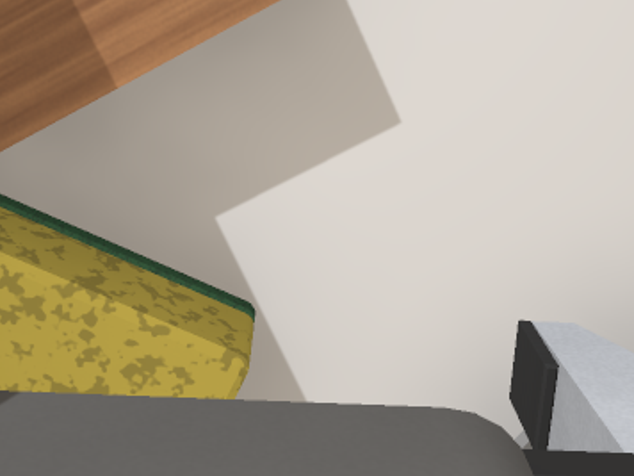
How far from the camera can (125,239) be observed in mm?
189

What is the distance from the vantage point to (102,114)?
179mm

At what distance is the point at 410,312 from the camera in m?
0.20

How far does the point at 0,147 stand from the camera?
0.15 m

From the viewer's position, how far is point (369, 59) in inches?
6.94

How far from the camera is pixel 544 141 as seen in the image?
0.18 meters

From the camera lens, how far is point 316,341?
7.82 inches

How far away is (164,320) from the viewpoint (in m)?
0.17

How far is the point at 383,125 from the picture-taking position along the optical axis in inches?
7.13

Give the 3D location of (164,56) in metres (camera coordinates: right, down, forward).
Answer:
(-0.029, -0.035, 0.150)

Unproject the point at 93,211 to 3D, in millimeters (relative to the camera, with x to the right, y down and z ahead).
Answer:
(-53, -6, 186)

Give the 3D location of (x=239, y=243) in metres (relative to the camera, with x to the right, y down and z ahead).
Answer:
(-0.019, 0.001, 0.190)
